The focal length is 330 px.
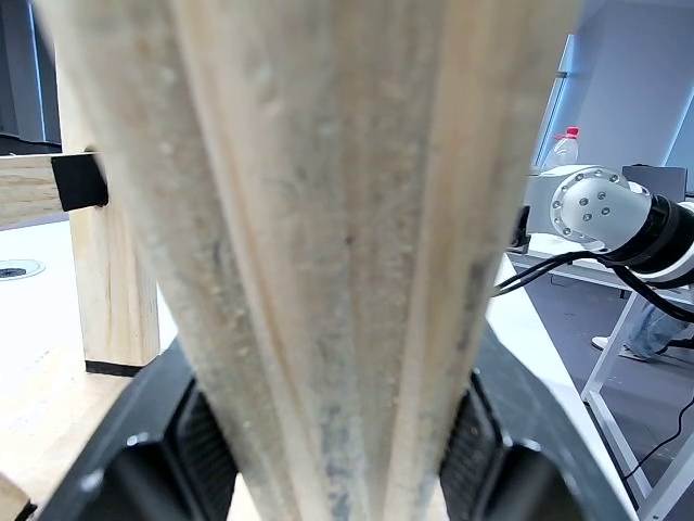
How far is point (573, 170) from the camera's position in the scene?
0.830 feet

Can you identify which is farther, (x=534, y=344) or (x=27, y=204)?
(x=534, y=344)

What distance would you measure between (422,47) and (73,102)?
19.7 centimetres

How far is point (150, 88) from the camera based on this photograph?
0.05 m

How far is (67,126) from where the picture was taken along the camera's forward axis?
16.6cm

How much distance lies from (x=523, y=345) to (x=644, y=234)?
159 millimetres

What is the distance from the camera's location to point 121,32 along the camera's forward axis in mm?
48

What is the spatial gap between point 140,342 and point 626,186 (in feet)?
1.14

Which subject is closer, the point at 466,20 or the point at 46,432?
the point at 466,20

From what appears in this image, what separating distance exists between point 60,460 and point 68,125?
0.16 m

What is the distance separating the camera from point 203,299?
54 millimetres

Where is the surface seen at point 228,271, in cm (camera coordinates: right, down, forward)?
(-1.9, -0.1, 5.3)

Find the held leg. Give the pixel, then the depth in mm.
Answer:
(326, 217), 50 mm

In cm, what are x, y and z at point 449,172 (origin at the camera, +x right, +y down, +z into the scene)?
(1.5, -1.5, 4.7)

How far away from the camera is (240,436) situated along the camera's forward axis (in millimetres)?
59

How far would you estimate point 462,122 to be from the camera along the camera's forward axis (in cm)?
4.6

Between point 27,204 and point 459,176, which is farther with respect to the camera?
point 27,204

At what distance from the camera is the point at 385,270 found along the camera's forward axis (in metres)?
0.05
